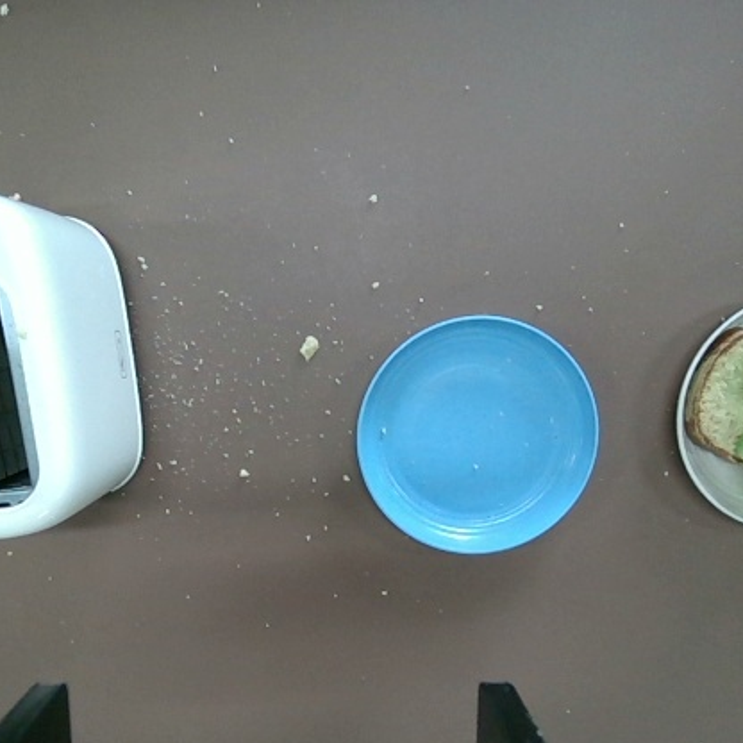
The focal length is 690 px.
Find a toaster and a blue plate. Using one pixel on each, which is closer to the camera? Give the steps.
Toaster: pixel (18, 284), depth ~ 42.0 cm
Blue plate: pixel (479, 424), depth ~ 57.9 cm
Depths: 42.0 < 57.9
Closer to the camera: toaster
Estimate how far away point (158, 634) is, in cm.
62.5
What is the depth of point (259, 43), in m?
0.543
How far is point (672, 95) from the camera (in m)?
0.540
